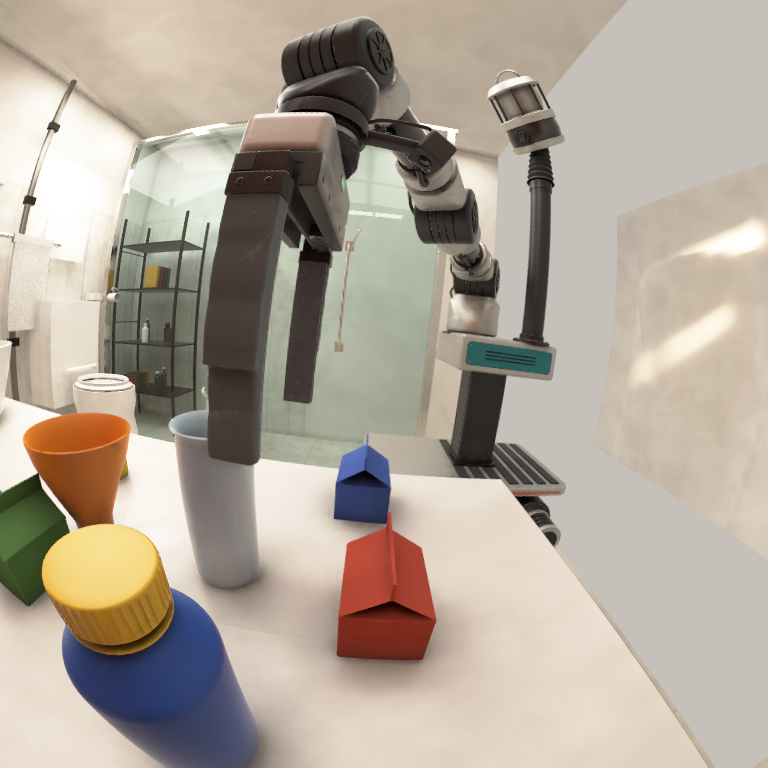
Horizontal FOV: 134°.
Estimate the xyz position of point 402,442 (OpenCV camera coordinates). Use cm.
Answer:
(5.7, 18.1, 100.7)

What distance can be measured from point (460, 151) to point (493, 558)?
11.317 feet

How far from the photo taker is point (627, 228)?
2931 millimetres

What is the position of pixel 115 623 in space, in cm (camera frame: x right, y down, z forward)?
(-7.0, 6.2, 4.9)

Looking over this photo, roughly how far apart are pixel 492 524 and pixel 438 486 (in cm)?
11.1

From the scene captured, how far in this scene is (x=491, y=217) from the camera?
108.23 inches

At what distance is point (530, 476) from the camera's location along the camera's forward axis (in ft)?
2.648

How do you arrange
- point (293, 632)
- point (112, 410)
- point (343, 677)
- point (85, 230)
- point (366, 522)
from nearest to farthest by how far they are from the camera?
point (343, 677) → point (293, 632) → point (366, 522) → point (112, 410) → point (85, 230)

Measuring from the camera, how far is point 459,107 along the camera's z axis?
193.6 cm

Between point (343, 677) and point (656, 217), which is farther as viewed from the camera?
point (656, 217)

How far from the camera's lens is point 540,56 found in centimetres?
114.6

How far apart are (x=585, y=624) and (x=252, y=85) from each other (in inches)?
125.68

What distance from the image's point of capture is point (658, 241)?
7.996 ft

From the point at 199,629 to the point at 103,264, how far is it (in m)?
3.552

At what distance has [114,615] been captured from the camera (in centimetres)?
4.9

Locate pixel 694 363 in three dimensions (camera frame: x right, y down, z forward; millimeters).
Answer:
(2832, -187, 2055)

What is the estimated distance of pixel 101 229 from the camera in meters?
2.018

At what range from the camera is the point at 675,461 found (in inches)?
85.67

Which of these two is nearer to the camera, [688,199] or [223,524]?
[223,524]

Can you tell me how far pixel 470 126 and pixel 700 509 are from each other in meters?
3.880

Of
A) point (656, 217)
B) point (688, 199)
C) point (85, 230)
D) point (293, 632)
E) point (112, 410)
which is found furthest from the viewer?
point (656, 217)

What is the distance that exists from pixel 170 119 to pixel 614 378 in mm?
5533

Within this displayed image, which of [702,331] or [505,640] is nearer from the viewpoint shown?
[505,640]
